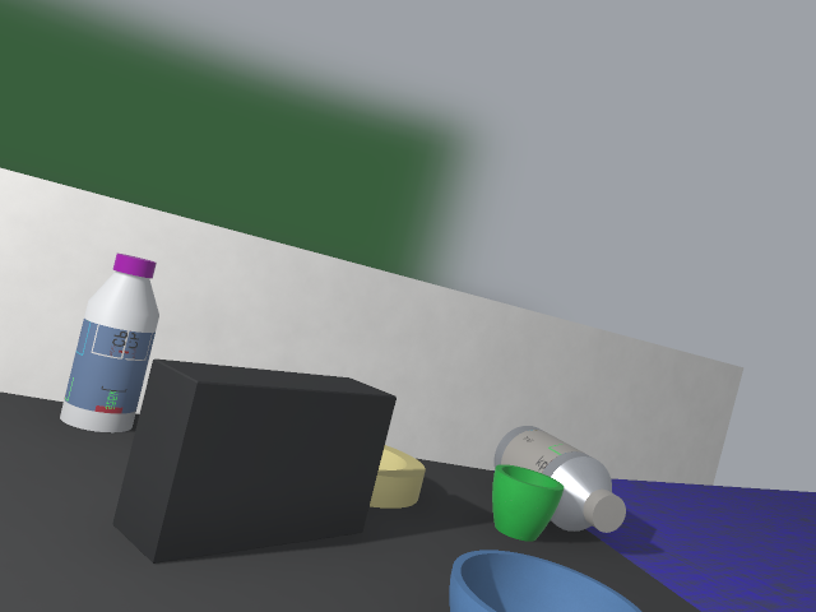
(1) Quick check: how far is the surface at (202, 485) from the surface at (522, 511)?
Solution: 25 cm
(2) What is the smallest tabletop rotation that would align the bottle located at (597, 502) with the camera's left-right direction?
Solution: 71°
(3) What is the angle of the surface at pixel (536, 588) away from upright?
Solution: 16°
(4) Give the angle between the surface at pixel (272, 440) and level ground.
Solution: 90°
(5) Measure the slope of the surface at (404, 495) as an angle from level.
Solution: 90°
